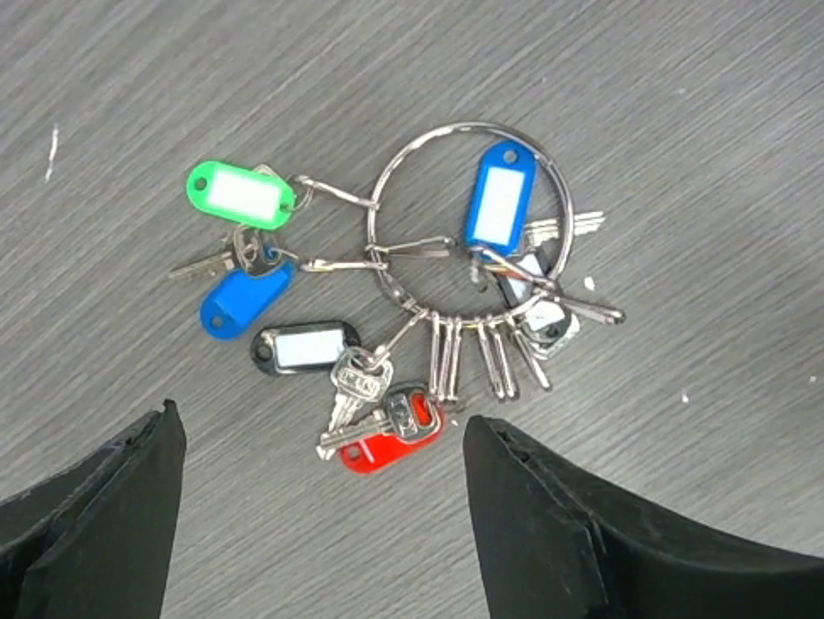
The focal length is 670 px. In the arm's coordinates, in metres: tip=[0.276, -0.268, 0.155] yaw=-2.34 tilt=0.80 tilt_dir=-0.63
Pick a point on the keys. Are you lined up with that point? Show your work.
Keys: at (385, 375)
Going straight down, the gripper lands at: (376, 363)
Offset right in the picture ≈ 0.004 m
Offset up in the picture ≈ -0.004 m
Picture right, in the arm's axes = (cos(yaw), sin(yaw)) = (cos(-2.34), sin(-2.34)) = (-0.696, -0.718)
Picture up, in the arm's axes = (-sin(yaw), cos(yaw)) = (0.718, -0.696)
Move = offset right * picture right + offset up * picture up = 0.004 * (-0.696, -0.718) + (-0.004) * (0.718, -0.696) = (-0.006, 0.000) m
Goal = tip + move = (0.276, -0.268) + (-0.006, 0.000) = (0.270, -0.268) m
Length of the move = sqrt((-0.006)^2 + 0.000^2) = 0.006 m
Lined up (within 0.02 m)? 0.006 < 0.02, so yes
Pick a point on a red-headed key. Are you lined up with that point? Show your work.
Red-headed key: at (377, 451)
Going straight down, the gripper lands at: (376, 363)
Offset right in the picture ≈ 0.001 m
Offset up in the picture ≈ -0.038 m
Picture right, in the arm's axes = (cos(yaw), sin(yaw)) = (cos(-2.34), sin(-2.34)) = (-0.696, -0.718)
Picture up, in the arm's axes = (-sin(yaw), cos(yaw)) = (0.718, -0.696)
Move = offset right * picture right + offset up * picture up = 0.001 * (-0.696, -0.718) + (-0.038) * (0.718, -0.696) = (-0.028, 0.026) m
Goal = tip + move = (0.276, -0.268) + (-0.028, 0.026) = (0.248, -0.242) m
Length of the move = sqrt((-0.028)^2 + 0.026^2) = 0.038 m
Lined up (within 0.02 m)? 0.038 >= 0.02, so no
